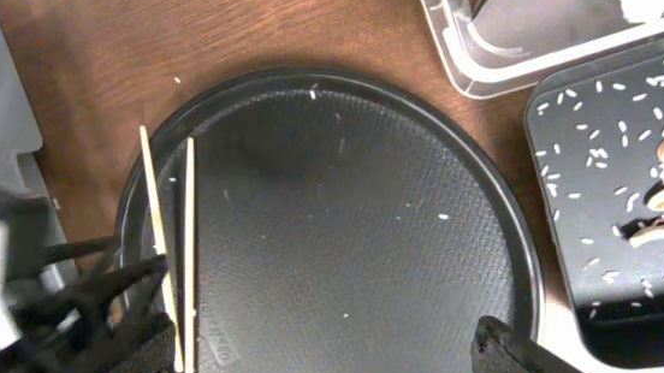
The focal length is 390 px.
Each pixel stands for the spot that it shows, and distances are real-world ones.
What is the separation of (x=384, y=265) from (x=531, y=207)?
114 millimetres

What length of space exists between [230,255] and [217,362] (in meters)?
0.113

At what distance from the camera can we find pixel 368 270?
31.4 cm

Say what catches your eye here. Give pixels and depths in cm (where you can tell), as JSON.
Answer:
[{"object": "shallow black tray", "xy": [614, 157], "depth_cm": 25.7}, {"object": "round black tray", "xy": [360, 217], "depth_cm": 30.9}, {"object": "clear tub", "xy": [505, 65]}]

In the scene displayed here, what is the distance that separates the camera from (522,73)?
0.262 m

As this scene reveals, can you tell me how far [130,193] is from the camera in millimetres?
343

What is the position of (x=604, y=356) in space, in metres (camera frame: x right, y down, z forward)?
(0.173, 0.108, 0.249)

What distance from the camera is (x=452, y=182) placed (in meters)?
0.286

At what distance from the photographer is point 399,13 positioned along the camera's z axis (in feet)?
0.923

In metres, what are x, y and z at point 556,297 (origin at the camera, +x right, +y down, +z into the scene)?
(0.162, 0.081, 0.283)

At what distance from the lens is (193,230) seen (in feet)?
1.155

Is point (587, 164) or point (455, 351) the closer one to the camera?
point (587, 164)

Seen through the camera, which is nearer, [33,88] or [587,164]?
[587,164]

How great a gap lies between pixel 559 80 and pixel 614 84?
3.2 centimetres

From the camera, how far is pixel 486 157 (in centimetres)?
26.3

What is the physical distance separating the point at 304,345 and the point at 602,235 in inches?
9.64

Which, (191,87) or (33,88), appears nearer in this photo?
(191,87)

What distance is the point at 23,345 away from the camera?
192mm
